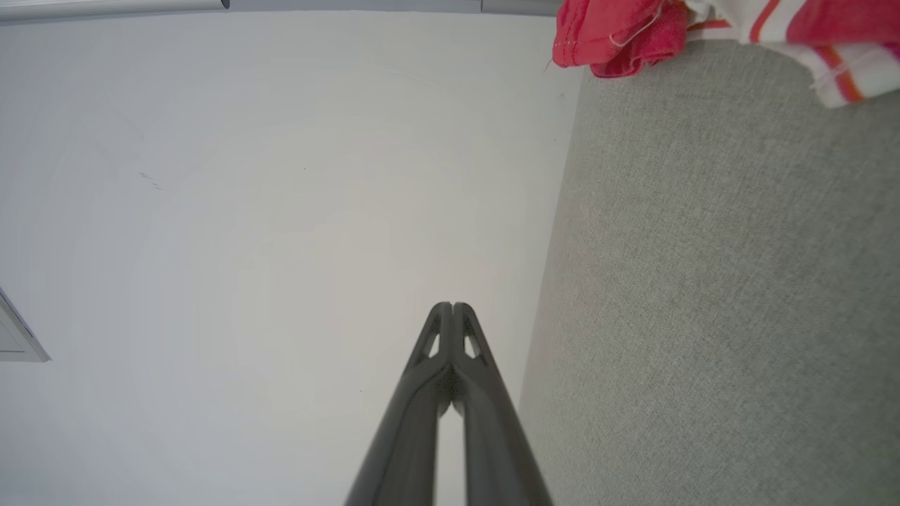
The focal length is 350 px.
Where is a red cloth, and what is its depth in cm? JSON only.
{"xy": [592, 20], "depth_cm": 17.1}
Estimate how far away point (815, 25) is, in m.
0.102
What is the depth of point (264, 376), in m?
0.693
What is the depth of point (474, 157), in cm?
55.0
